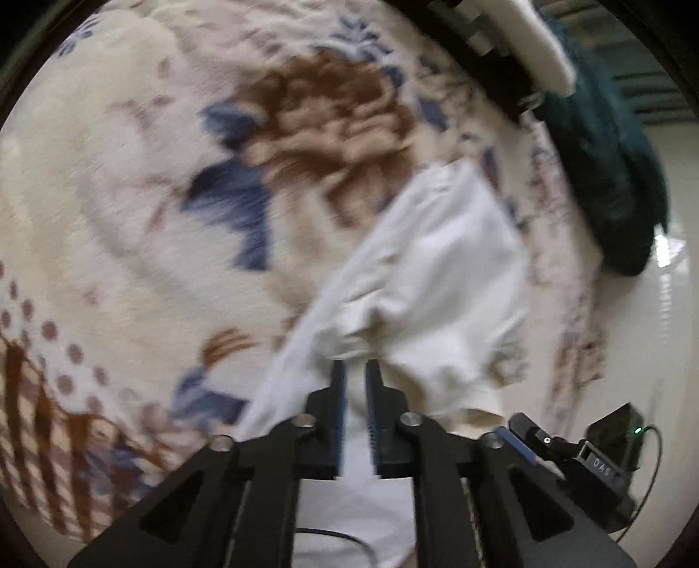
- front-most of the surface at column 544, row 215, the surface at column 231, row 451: The surface at column 231, row 451.
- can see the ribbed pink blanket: No.
